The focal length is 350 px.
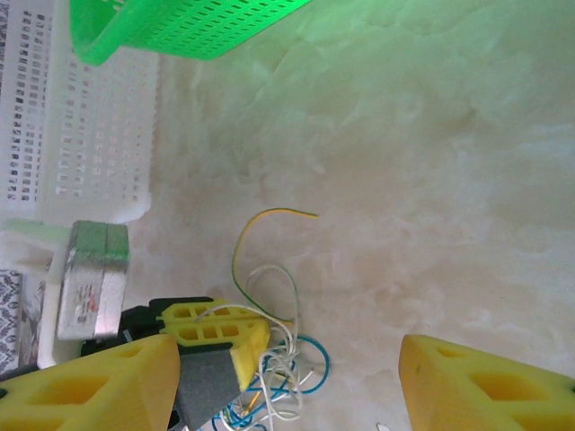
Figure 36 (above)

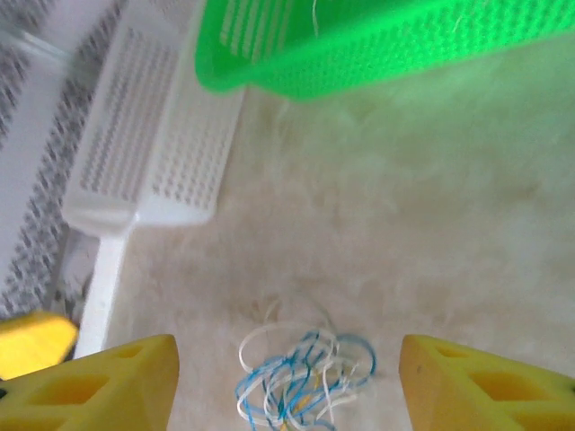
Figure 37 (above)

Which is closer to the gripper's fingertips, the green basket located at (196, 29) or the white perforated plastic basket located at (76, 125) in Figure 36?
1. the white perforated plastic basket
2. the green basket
2
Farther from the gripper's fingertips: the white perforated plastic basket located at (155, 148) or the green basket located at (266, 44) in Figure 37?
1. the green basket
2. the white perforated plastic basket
1
